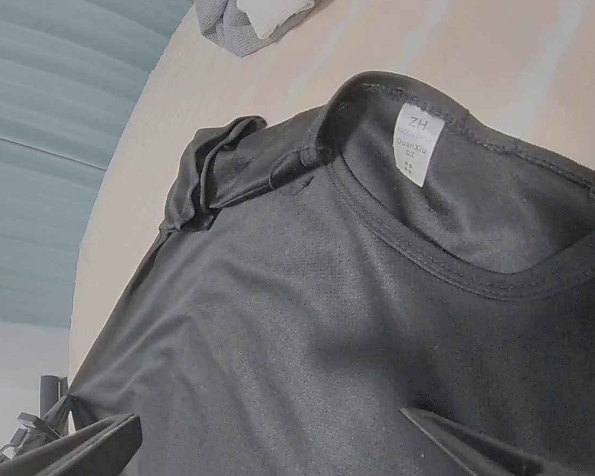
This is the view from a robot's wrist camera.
Estimate the camera's range to point (444, 141). Roughly is fine. Use a full sentence.
=> Relative to the camera, point (444, 141) sits at a depth of 0.11 metres.
Estimate the camera's range to point (91, 144). Roughly is fine. Use a full sentence.
=> Relative to the camera, point (91, 144) sits at a depth of 1.23 metres.
Estimate the camera's range to point (134, 81). Roughly is fine. Use a full sentence.
=> Relative to the camera, point (134, 81) sits at a depth of 1.16 metres.
Estimate the camera's range to point (415, 474). Roughly is fine. Use a full sentence.
=> Relative to the camera, point (415, 474) sits at a depth of 0.08 metres.
Estimate the camera's range to point (312, 294). Roughly is fine. Use a full sentence.
=> Relative to the camera, point (312, 294) sits at a depth of 0.14 metres.
Estimate the camera's range to point (366, 192). Roughly is fine. Use a full sentence.
=> Relative to the camera, point (366, 192) sits at a depth of 0.13 metres.
Would you say point (59, 82) lies more than 0.6 metres from where the camera is?
=> yes
